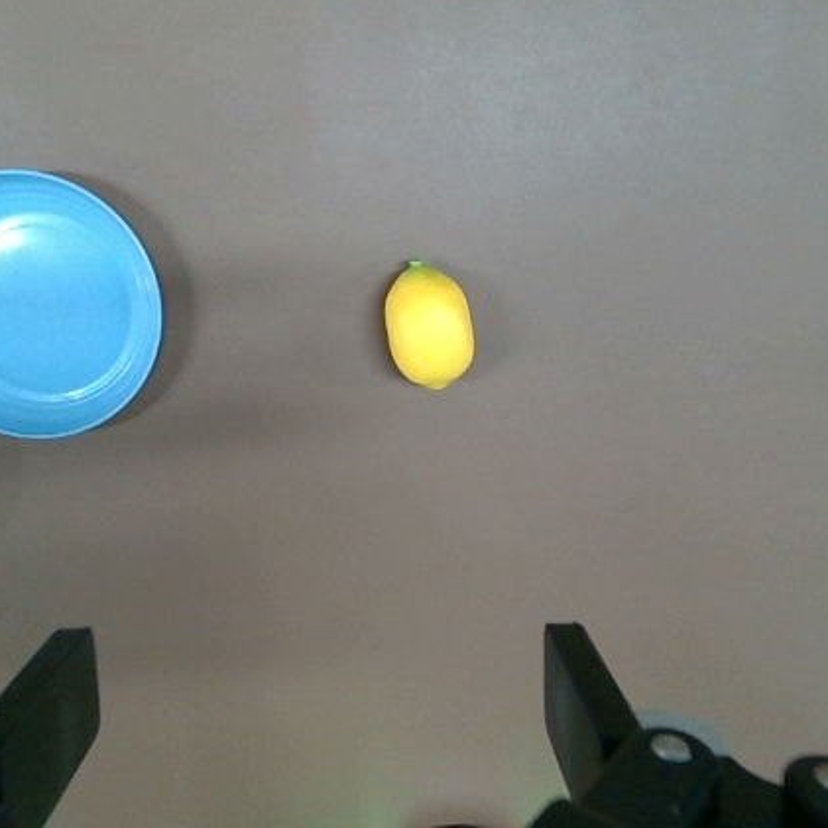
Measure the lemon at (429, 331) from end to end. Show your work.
True span ≈ 8.6 cm
Opposite edges: (429, 266), (429, 388)
Span in pixels = 388 - 266 = 122 px
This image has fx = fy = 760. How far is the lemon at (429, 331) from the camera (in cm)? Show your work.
Distance from the camera = focal length · true span / span in pixels = 760 · 8.6 / 122 = 53.6 cm
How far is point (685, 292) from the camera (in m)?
0.573
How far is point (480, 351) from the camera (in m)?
0.586
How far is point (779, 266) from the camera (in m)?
0.568
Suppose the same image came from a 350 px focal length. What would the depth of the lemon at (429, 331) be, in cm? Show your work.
Distance from the camera = focal length · true span / span in pixels = 350 · 8.6 / 122 = 24.7 cm
